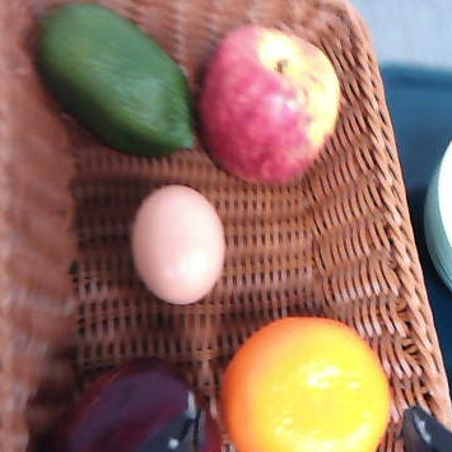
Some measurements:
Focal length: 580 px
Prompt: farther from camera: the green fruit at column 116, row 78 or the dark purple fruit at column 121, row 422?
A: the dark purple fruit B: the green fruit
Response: B

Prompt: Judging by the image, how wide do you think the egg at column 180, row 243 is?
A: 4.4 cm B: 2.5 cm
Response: A

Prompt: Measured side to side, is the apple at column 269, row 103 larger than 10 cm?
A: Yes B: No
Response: B

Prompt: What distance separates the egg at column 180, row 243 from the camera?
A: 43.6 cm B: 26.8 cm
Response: B

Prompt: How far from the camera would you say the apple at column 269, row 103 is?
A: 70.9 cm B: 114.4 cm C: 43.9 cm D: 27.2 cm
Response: D

